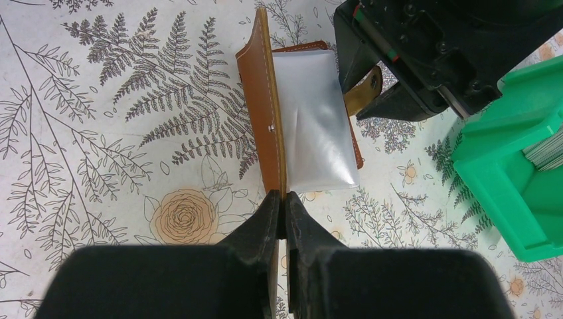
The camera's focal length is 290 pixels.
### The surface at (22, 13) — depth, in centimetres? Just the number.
16.3

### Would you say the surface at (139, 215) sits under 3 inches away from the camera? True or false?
False.

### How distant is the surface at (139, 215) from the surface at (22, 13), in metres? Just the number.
0.133

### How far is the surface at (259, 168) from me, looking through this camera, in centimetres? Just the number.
20.7

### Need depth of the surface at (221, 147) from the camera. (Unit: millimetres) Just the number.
198

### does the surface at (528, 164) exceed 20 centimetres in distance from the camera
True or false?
True.

